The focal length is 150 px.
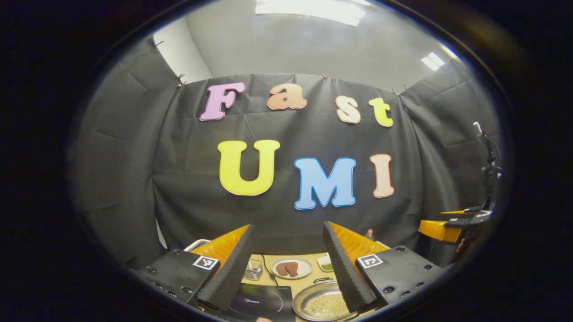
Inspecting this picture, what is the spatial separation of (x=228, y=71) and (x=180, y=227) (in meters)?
3.012

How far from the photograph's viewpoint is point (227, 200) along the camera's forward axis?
2.445 ft

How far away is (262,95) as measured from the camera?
2.969 feet

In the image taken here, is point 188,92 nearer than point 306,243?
No

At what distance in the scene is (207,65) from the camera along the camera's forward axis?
1919mm

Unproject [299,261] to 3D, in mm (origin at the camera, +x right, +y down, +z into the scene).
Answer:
(70, 633, 623)

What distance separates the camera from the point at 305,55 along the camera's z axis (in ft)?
5.645

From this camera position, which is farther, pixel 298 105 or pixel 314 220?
pixel 298 105

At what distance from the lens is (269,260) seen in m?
0.647

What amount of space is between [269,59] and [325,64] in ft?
3.225

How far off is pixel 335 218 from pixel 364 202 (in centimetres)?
22.5

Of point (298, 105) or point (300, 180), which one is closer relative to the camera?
point (300, 180)

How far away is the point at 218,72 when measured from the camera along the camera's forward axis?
214.1 centimetres

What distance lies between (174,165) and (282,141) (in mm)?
752

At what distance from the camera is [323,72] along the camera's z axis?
2028 millimetres

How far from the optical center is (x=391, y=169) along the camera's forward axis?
84.7 cm

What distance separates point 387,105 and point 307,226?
1.274 m

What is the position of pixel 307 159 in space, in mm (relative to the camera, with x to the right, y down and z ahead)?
(121, -21, 834)

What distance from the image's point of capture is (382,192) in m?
0.810

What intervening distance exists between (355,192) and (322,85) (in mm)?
937

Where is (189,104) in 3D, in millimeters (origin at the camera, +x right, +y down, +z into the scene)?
(-769, -521, 845)
